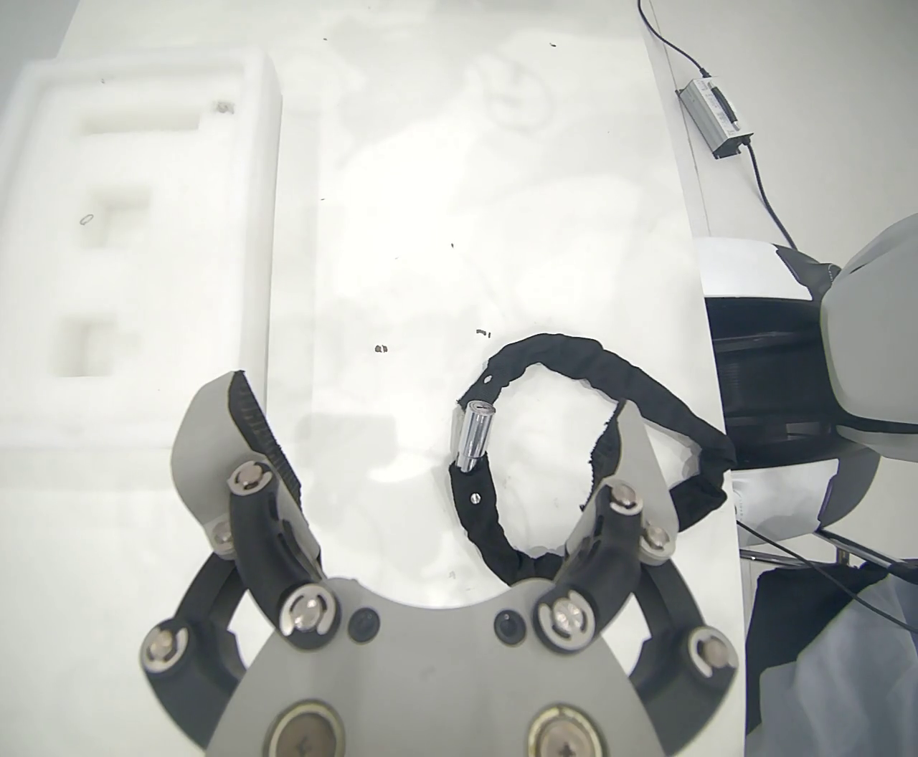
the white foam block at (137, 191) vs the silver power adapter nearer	The white foam block.
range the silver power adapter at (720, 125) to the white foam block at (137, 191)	1561 mm.
